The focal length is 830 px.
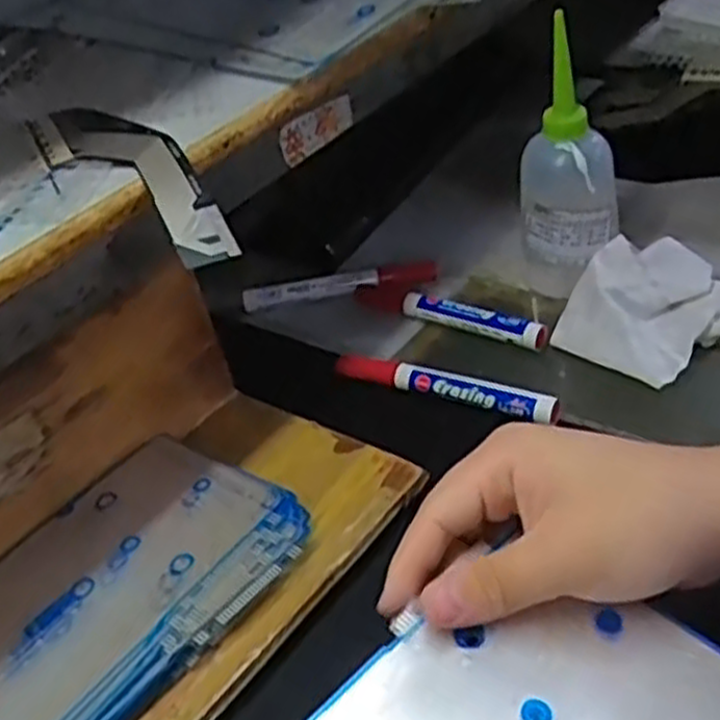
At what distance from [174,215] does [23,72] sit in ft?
0.65

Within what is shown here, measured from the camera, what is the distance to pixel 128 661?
36.1 centimetres

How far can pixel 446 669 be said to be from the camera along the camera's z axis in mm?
303

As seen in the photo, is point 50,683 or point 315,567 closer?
point 50,683

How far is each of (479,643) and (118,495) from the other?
0.23m

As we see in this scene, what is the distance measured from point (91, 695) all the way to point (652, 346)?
0.35m

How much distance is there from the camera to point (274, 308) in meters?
0.60

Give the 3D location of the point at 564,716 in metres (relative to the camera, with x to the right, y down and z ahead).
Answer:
(0.071, 0.123, 0.291)

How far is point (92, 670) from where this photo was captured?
0.36 m

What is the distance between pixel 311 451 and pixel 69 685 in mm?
172

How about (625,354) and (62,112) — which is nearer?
(62,112)

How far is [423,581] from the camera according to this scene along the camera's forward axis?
0.33 metres

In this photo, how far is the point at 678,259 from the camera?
1.781 feet

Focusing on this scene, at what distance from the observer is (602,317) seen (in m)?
0.51

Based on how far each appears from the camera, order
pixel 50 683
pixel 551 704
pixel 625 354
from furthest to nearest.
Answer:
pixel 625 354
pixel 50 683
pixel 551 704

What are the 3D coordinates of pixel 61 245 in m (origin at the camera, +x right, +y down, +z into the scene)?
(-0.111, -0.043, 0.311)

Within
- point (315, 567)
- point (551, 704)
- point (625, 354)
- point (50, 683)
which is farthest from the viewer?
point (625, 354)

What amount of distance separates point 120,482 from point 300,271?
0.808 ft

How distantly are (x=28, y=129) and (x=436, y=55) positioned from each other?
21.9 cm

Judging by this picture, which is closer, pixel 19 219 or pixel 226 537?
pixel 19 219

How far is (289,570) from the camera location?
401mm

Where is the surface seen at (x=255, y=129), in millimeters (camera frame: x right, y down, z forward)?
(-46, -102, 368)

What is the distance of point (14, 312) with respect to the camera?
0.31 m
